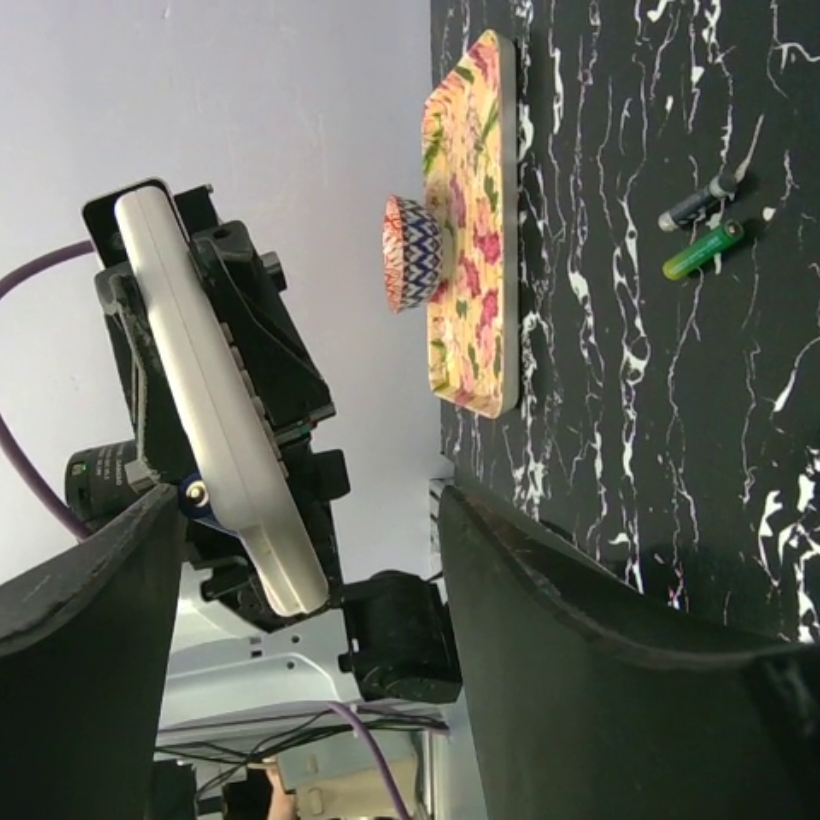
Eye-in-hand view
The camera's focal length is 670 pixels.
Please tell me the depth of the green battery at (718,240) as seen from the camera. [meters] Format: JSON
Answer:
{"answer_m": 0.283}
How far laterally do the gripper fingers have to travel to be aligned with the green battery at (718,240) (meters)? Format: JSON Use signs: + is right.
Answer:
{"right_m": 0.170}
